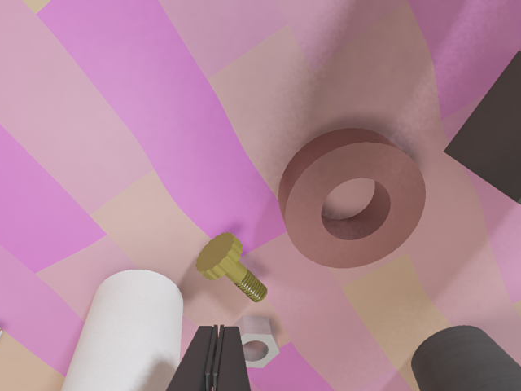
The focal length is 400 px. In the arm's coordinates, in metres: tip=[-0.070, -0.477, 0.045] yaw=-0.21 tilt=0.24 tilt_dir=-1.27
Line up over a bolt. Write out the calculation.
Bolt: at (225, 261)
Where the gripper would land: (214, 217)
Offset right in the picture: about 0.004 m
Offset up in the picture: about -0.009 m
Picture right, in the arm's axes = (cos(yaw), sin(yaw)) = (cos(-0.21), sin(-0.21)) = (0.978, -0.208)
Picture up, in the arm's axes = (-sin(yaw), cos(yaw)) = (0.208, 0.978)
Move = offset right * picture right + offset up * picture up = 0.004 * (0.978, -0.208) + (-0.009) * (0.208, 0.978) = (0.002, -0.010) m
New position = tip + move = (-0.070, -0.477) + (0.002, -0.010) = (-0.068, -0.487) m
Length of the move = sqrt(0.002^2 + (-0.010)^2) = 0.010 m
Lined up to begin with (within 0.02 m)? 0.010 < 0.02, so yes
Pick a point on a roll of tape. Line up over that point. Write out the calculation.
Roll of tape: at (369, 225)
Where the gripper would land: (214, 217)
Offset right in the picture: about 0.074 m
Offset up in the picture: about -0.001 m
Picture right, in the arm's axes = (cos(yaw), sin(yaw)) = (cos(-0.21), sin(-0.21)) = (0.978, -0.208)
Picture up, in the arm's axes = (-sin(yaw), cos(yaw)) = (0.208, 0.978)
Move = offset right * picture right + offset up * picture up = 0.074 * (0.978, -0.208) + (-0.001) * (0.208, 0.978) = (0.072, -0.016) m
New position = tip + move = (-0.070, -0.477) + (0.072, -0.016) = (0.002, -0.493) m
Length of the move = sqrt(0.072^2 + (-0.016)^2) = 0.074 m
Lined up to begin with (within 0.02 m)? 0.074 >= 0.02, so no
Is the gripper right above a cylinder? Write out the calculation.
Cylinder: at (129, 336)
Where the gripper would land: (214, 217)
Offset right in the picture: about -0.037 m
Offset up in the picture: about -0.027 m
Picture right, in the arm's axes = (cos(yaw), sin(yaw)) = (cos(-0.21), sin(-0.21)) = (0.978, -0.208)
Picture up, in the arm's axes = (-sin(yaw), cos(yaw)) = (0.208, 0.978)
Move = offset right * picture right + offset up * picture up = -0.037 * (0.978, -0.208) + (-0.027) * (0.208, 0.978) = (-0.042, -0.019) m
New position = tip + move = (-0.070, -0.477) + (-0.042, -0.019) = (-0.112, -0.496) m
Length of the move = sqrt((-0.042)^2 + (-0.019)^2) = 0.046 m
Lined up (within 0.02 m)? 0.046 >= 0.02, so no
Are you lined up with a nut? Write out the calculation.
Nut: at (257, 349)
Where the gripper would land: (214, 217)
Offset right in the picture: about 0.022 m
Offset up in the picture: about -0.085 m
Picture right, in the arm's axes = (cos(yaw), sin(yaw)) = (cos(-0.21), sin(-0.21)) = (0.978, -0.208)
Picture up, in the arm's axes = (-sin(yaw), cos(yaw)) = (0.208, 0.978)
Move = offset right * picture right + offset up * picture up = 0.022 * (0.978, -0.208) + (-0.085) * (0.208, 0.978) = (0.004, -0.088) m
New position = tip + move = (-0.070, -0.477) + (0.004, -0.088) = (-0.066, -0.565) m
Length of the move = sqrt(0.004^2 + (-0.088)^2) = 0.088 m
Lined up (within 0.02 m)? 0.088 >= 0.02, so no
